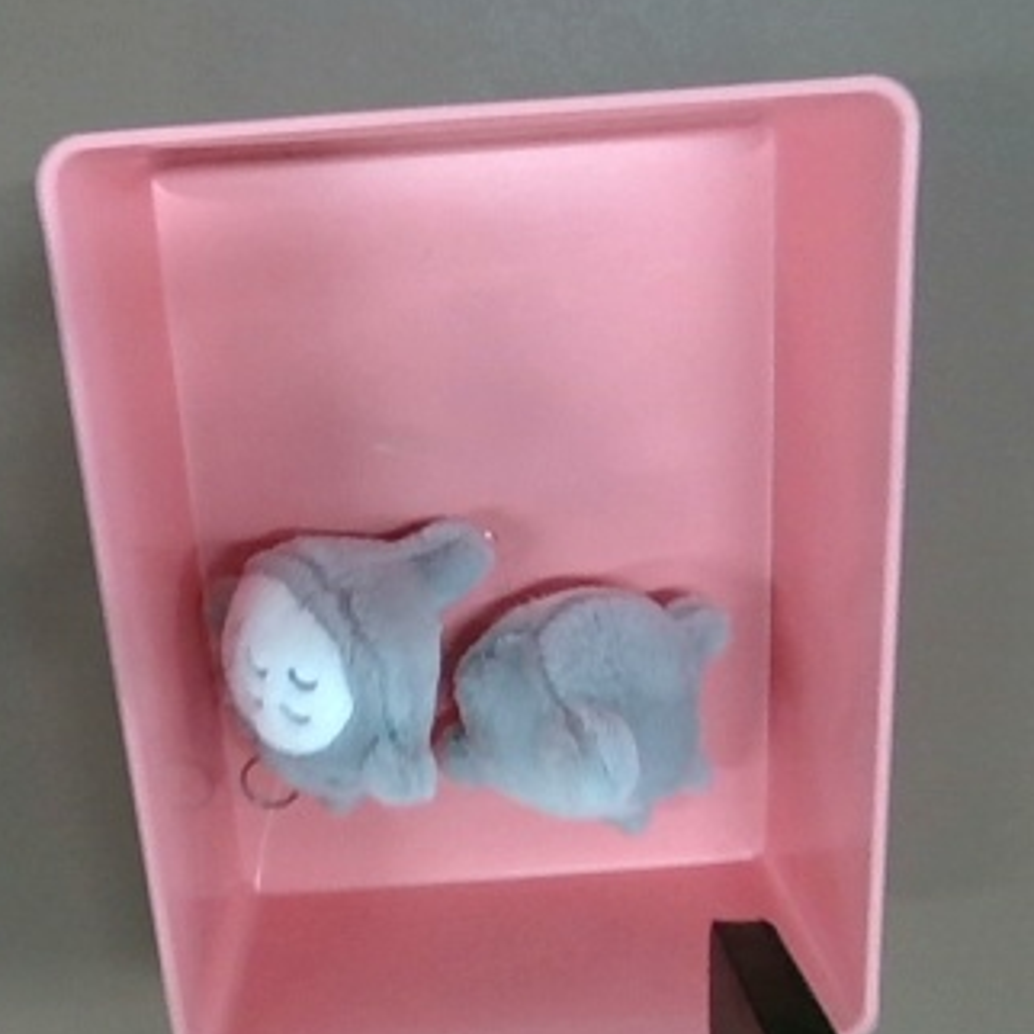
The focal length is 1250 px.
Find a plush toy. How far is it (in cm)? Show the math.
Location: (579, 695)
Edges: (455, 686), (697, 720)
Size in the image = √((697 - 455)² + (720 - 686)²) = 244 px
Actual size ≈ 8.6 cm
Depth = focal length × actual size / size in the image = 1250 × 8.6 / 244 = 44.1 cm
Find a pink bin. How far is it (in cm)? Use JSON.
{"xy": [598, 329], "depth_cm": 45.1}
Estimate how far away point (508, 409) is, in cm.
46.0
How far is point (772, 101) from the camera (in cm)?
35.1
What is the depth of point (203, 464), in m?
0.47
